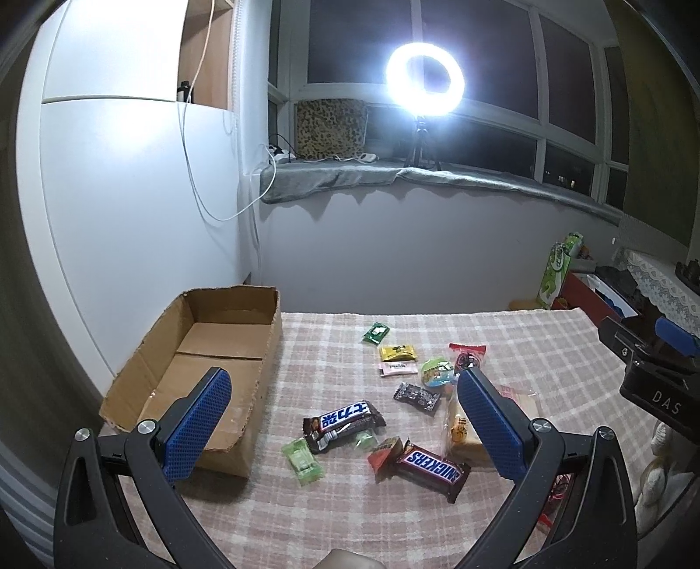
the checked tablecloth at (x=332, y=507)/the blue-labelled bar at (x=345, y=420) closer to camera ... The checked tablecloth
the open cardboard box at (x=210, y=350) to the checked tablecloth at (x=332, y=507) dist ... 26.5 cm
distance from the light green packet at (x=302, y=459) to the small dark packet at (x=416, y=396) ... 14.1 cm
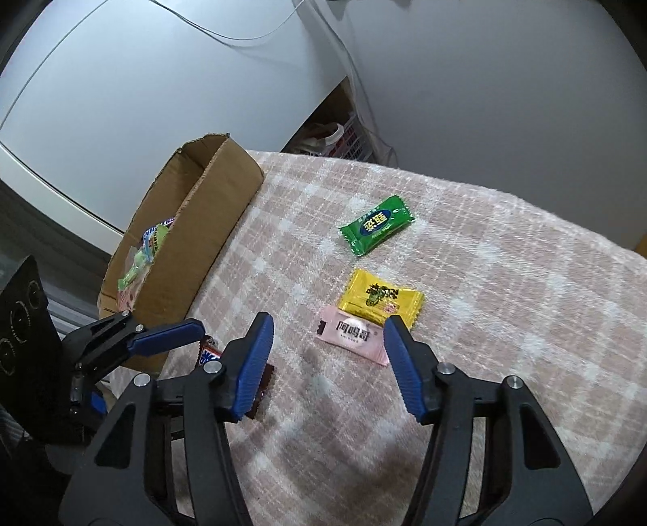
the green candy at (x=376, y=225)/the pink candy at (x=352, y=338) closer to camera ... The pink candy
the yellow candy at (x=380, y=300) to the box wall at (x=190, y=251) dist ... 16.6 cm
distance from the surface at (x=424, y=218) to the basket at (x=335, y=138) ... 55.9 cm
